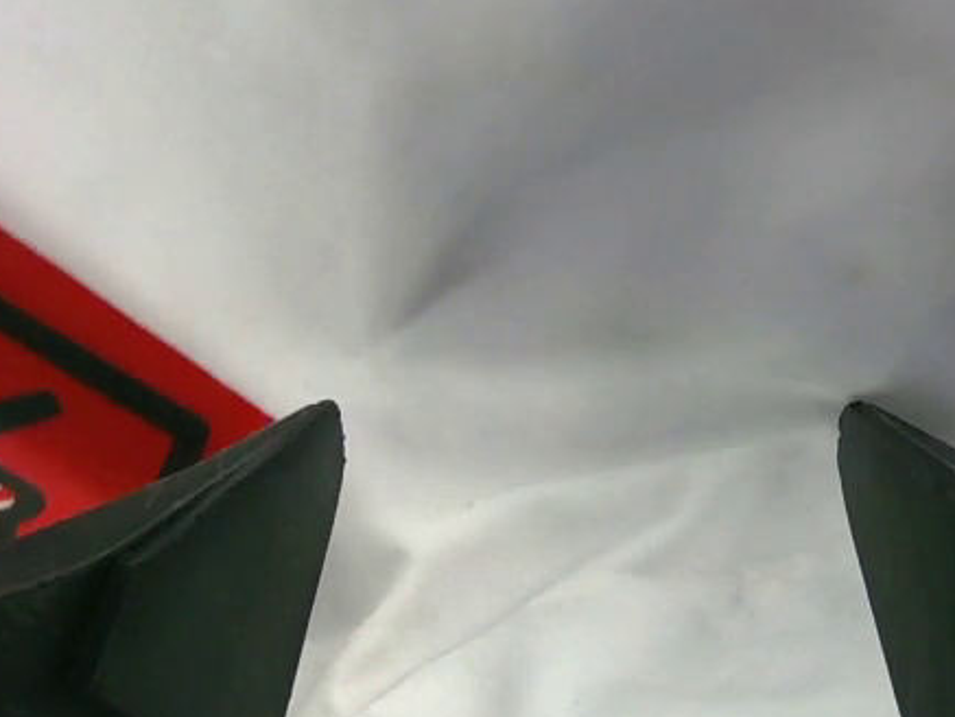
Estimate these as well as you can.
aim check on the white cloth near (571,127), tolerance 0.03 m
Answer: No
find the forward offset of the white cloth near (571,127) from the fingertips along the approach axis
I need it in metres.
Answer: 0.02 m
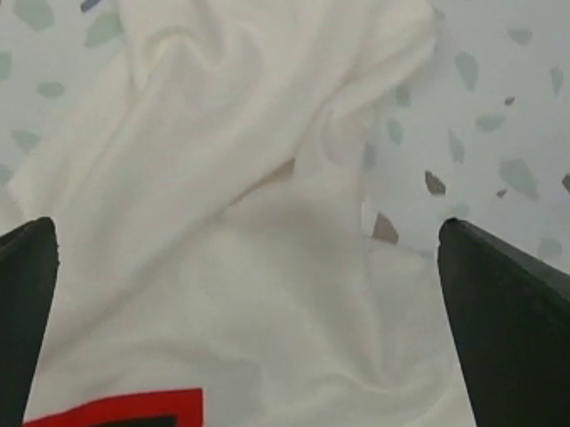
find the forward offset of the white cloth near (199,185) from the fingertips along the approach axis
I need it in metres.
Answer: 0.09 m
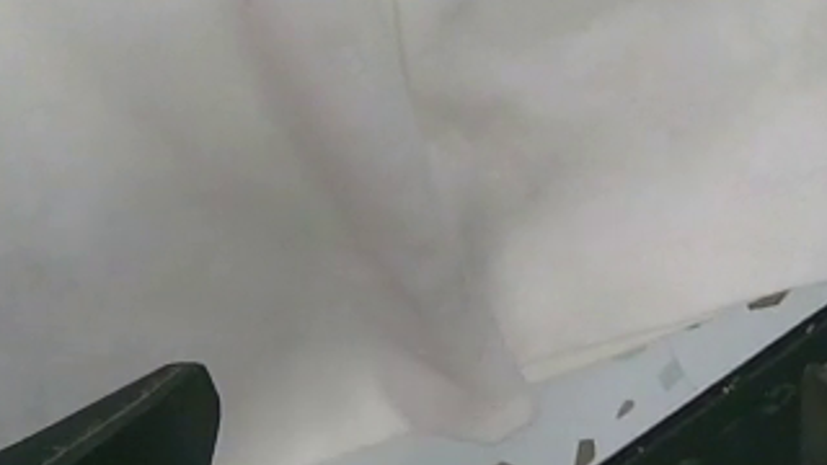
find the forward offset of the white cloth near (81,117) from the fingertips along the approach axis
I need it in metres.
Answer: 0.05 m
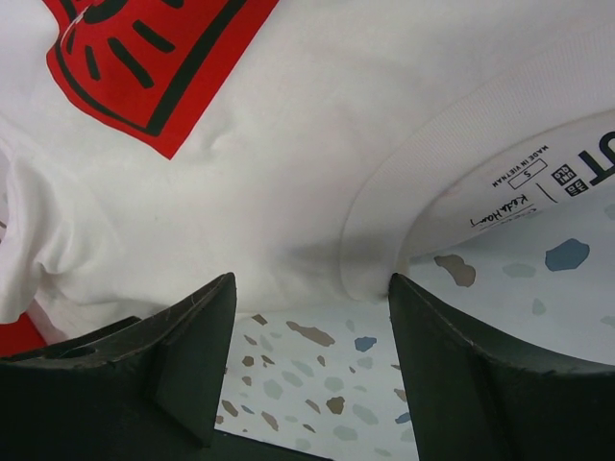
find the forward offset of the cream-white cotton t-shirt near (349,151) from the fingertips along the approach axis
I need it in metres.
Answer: 0.05 m
